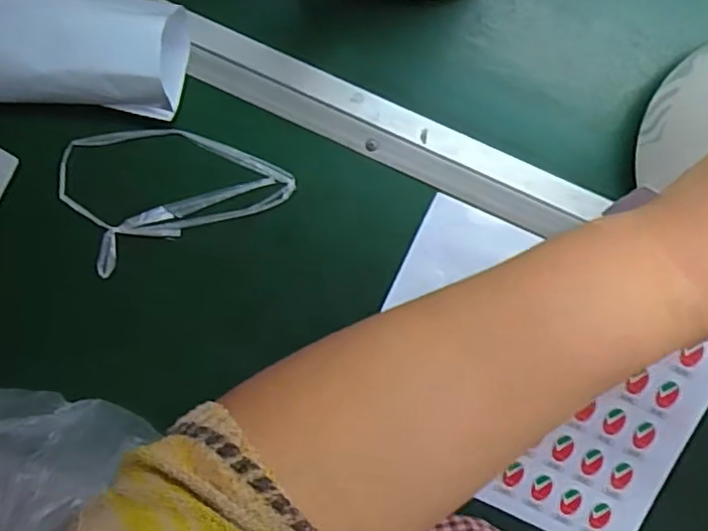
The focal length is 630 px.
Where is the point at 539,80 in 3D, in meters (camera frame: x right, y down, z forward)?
(0.127, -0.127, 0.438)

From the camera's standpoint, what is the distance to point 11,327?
0.626 m

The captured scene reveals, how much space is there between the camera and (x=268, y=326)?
1.472 ft

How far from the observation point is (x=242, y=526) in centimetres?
22.7

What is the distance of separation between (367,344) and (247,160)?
0.780 ft

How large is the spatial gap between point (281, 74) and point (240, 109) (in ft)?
0.122

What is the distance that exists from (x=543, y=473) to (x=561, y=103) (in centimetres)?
26.1

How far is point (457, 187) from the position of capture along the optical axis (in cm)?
43.4

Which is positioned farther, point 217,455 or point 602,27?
point 602,27

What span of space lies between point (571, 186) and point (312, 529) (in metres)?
0.294

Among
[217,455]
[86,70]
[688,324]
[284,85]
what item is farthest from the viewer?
[284,85]

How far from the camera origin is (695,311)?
8.34 inches

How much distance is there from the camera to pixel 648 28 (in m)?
0.426

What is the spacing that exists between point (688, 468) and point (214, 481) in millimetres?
365

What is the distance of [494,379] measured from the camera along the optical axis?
22.7 centimetres

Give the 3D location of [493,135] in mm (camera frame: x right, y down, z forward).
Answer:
(99, -92, 451)

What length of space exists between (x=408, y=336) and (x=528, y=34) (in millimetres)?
285

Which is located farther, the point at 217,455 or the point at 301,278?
the point at 301,278

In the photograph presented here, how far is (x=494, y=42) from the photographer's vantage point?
0.436 meters

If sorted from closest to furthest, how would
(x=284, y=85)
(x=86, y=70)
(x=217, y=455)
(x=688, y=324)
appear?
1. (x=688, y=324)
2. (x=217, y=455)
3. (x=86, y=70)
4. (x=284, y=85)

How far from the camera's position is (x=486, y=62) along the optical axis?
1.443 ft

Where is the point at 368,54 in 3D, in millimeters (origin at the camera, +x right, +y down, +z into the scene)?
(10, -146, 440)

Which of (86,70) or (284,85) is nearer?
(86,70)
